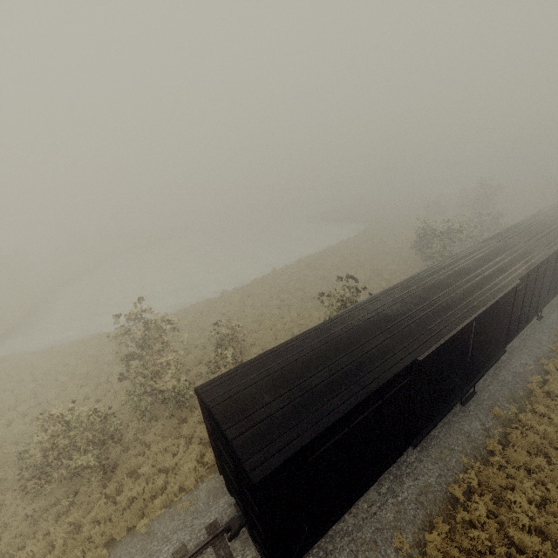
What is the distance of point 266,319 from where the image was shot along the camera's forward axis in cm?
2231

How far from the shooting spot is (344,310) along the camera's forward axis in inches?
441

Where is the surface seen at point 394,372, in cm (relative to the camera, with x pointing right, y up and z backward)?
(317, -257, -765)

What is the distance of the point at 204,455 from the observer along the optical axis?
39.7ft

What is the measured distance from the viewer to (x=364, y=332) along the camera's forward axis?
30.2ft

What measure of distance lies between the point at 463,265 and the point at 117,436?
1782 cm

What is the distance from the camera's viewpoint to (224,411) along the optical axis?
6.83 m

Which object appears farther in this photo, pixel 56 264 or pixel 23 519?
pixel 56 264

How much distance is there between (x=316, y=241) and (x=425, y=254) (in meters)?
20.1

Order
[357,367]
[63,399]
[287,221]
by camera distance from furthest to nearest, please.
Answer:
[287,221] → [63,399] → [357,367]

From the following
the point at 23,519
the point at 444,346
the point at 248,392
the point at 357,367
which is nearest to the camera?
the point at 248,392

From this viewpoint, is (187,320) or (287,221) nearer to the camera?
(187,320)

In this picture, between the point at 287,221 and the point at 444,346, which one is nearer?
the point at 444,346

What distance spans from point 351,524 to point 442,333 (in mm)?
6560

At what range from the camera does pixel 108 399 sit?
1571 cm

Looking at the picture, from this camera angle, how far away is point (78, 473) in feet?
39.5

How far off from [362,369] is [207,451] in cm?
872

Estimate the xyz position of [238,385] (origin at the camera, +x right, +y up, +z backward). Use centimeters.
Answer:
(-111, -294, -767)
